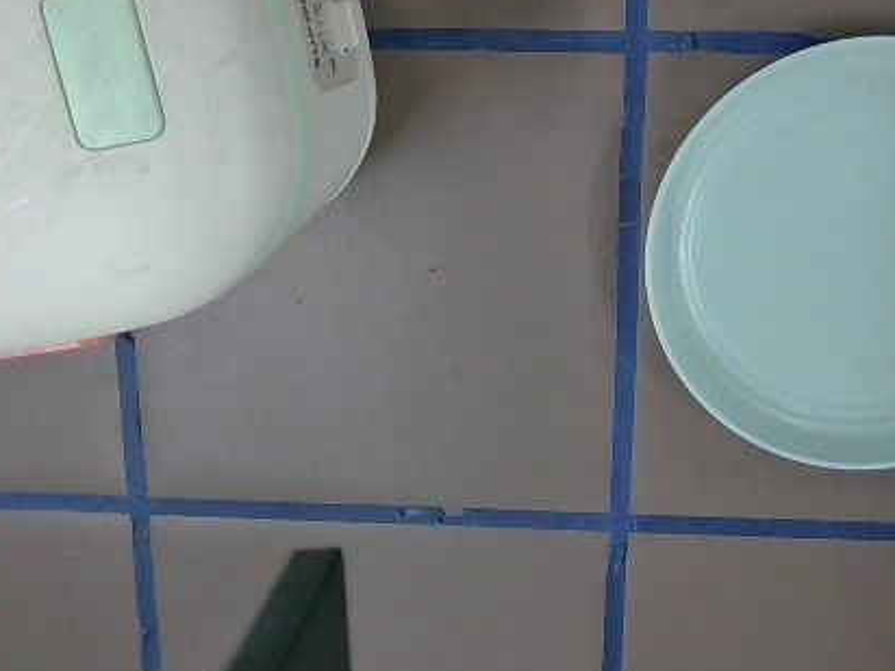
Sideways move to line up with the cooker seen at [133, 114], please.
=> To line the gripper up with the cooker seen at [133, 114], it needs to move 13.6 centimetres left.
How far from the camera would you say the cooker seen at [133, 114] is?
=> The range from the camera to the cooker seen at [133, 114] is 28.3 centimetres.
Which vertical way does the arm shift, in its camera's picture, to aim straight at the cooker seen at [133, 114]?
=> In image space, the end effector points at the cooker seen at [133, 114] after moving up.
